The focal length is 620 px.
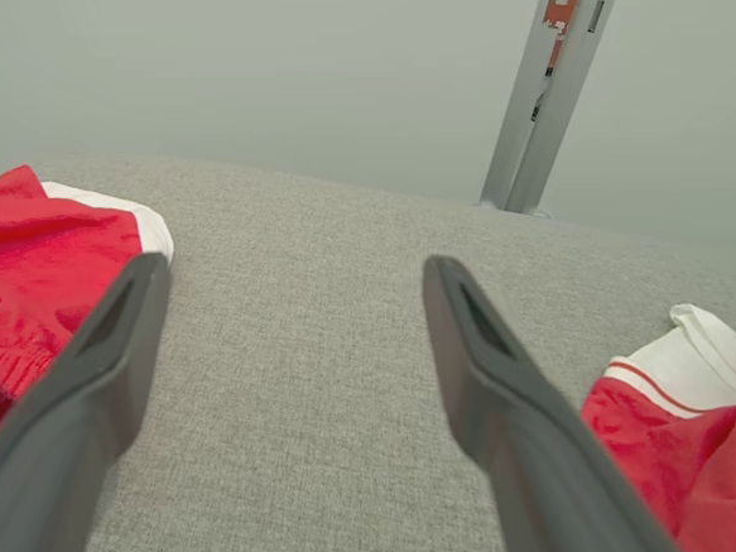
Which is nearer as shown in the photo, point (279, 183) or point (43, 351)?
point (43, 351)

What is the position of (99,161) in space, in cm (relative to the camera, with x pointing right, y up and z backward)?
(-21.5, 9.2, -46.5)

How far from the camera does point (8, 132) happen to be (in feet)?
2.506

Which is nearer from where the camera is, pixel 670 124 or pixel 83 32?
pixel 83 32

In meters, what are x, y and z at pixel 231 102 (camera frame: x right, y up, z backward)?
(-0.171, 0.219, -0.751)

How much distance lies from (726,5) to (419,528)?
713 mm

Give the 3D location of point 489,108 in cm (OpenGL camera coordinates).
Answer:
(14.5, 20.4, -76.3)

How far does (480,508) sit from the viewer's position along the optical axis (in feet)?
0.818

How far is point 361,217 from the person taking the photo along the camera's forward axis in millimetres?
434

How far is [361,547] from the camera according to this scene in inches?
8.91

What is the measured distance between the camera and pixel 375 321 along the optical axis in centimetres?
33.0

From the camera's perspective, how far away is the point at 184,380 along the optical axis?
0.271 metres

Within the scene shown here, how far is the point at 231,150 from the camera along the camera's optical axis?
78.4 centimetres

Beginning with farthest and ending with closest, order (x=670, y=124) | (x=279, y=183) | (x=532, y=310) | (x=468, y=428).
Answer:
(x=670, y=124)
(x=279, y=183)
(x=532, y=310)
(x=468, y=428)

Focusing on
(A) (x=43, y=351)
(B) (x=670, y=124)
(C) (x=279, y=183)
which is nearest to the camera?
(A) (x=43, y=351)

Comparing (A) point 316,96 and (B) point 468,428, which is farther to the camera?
(A) point 316,96

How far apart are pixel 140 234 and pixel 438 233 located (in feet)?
0.696

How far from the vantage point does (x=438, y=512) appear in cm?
24.5

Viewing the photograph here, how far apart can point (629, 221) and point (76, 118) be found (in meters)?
0.733

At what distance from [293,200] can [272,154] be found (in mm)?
365

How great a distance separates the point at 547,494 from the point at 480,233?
0.386 meters

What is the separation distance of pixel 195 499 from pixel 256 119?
24.13 inches

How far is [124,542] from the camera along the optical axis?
0.683 ft
